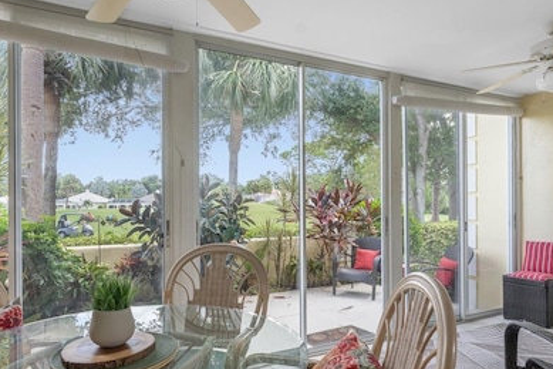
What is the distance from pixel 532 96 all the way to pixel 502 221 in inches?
57.4

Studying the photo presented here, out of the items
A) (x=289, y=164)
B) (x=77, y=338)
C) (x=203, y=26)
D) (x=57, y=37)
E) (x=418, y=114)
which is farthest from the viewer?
(x=418, y=114)

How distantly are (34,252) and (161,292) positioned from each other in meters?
0.83

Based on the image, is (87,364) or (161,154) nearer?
(87,364)

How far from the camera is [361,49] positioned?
3.23m

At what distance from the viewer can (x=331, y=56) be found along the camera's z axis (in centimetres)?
339

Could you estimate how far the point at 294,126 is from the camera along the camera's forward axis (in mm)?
3308

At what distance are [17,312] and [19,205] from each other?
0.91 m

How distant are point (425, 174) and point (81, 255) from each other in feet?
10.5

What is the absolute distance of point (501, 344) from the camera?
350 centimetres

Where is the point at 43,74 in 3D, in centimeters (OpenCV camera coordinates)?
(-143, -66, 248)

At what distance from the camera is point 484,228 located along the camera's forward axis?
14.9 ft

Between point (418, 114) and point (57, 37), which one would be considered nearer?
point (57, 37)

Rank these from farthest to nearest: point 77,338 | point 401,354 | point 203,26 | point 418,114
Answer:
point 418,114 > point 203,26 > point 77,338 > point 401,354

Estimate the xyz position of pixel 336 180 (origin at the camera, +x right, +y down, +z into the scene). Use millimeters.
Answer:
(519, -29, 3511)

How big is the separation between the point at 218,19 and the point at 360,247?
2.22m

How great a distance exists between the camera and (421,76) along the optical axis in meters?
3.94

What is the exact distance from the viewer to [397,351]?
118 centimetres

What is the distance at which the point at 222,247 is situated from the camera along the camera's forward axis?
217cm

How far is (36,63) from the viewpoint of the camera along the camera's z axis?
246cm

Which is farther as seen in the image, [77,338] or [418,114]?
[418,114]

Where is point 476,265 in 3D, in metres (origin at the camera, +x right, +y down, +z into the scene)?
(2.23, 0.91, 4.45)

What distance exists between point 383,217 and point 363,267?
1.61ft
